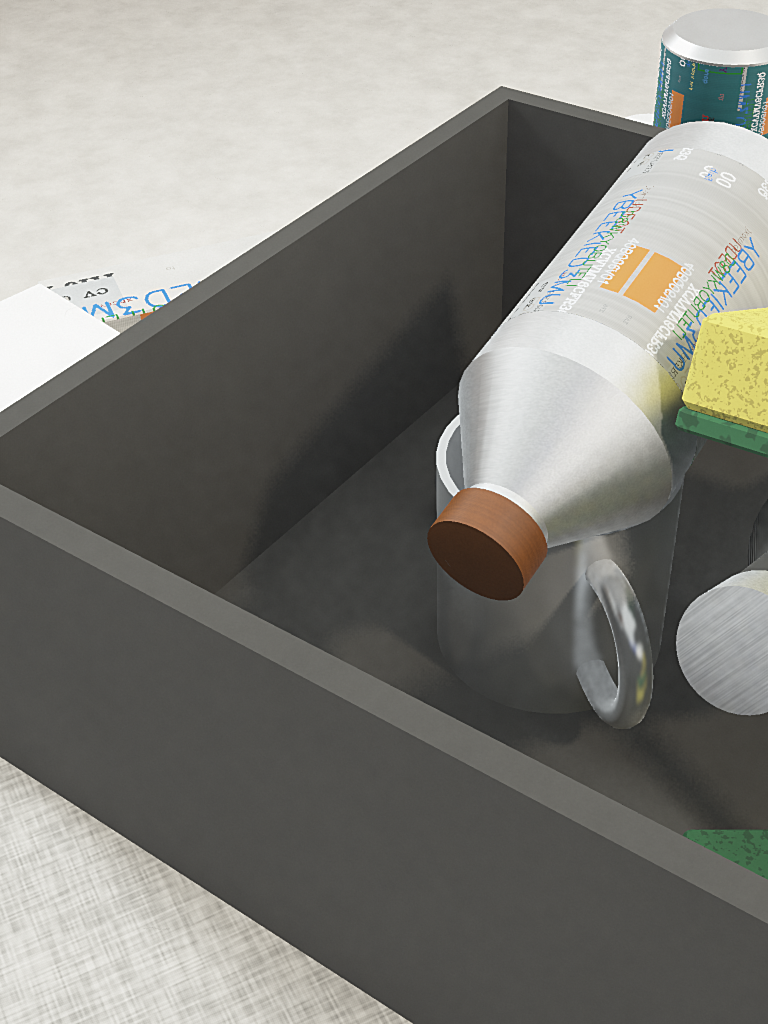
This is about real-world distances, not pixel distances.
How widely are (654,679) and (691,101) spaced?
242 mm

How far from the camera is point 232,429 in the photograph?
19.14 inches

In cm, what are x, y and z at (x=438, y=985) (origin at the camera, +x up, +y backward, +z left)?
(-12.2, -36.5, -1.4)

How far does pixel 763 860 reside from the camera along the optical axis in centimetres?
38.0

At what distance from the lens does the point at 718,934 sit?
0.921ft

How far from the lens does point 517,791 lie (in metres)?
0.30

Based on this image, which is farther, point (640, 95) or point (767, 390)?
point (640, 95)

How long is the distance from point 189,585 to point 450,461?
0.458 feet

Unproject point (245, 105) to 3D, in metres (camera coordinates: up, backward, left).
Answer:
(0.771, -2.678, 0.263)

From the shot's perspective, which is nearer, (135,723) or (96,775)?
(135,723)

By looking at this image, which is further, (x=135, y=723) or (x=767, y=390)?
(x=135, y=723)

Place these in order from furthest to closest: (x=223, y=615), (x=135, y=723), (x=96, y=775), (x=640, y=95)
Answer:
(x=640, y=95) → (x=96, y=775) → (x=135, y=723) → (x=223, y=615)

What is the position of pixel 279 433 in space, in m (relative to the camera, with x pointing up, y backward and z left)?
(0.028, -0.511, 0.038)

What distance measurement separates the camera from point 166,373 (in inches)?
17.54

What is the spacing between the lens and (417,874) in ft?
1.11

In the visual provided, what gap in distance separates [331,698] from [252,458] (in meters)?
0.20

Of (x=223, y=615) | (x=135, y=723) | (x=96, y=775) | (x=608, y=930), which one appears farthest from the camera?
(x=96, y=775)

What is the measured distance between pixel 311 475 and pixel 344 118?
2.20 meters

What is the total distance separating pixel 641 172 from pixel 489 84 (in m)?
2.41

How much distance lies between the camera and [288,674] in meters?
0.33

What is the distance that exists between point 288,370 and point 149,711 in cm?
16.3

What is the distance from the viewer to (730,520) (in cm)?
53.9

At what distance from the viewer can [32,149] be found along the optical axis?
2.56 metres
